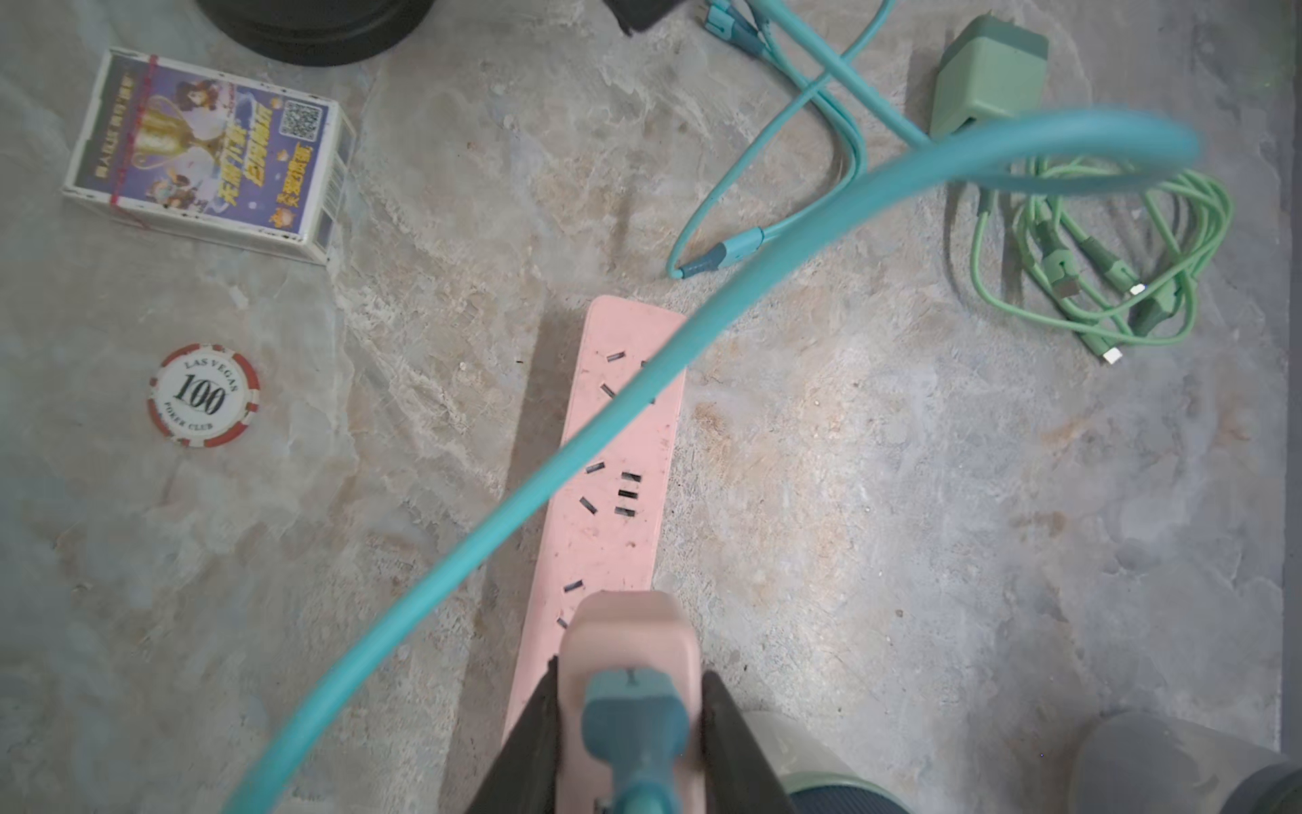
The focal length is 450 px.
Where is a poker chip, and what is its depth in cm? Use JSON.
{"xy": [205, 382], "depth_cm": 18.2}
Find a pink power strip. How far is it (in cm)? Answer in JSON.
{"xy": [607, 510], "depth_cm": 17.1}
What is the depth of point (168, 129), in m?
0.176
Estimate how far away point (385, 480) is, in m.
0.187
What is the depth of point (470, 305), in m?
0.200
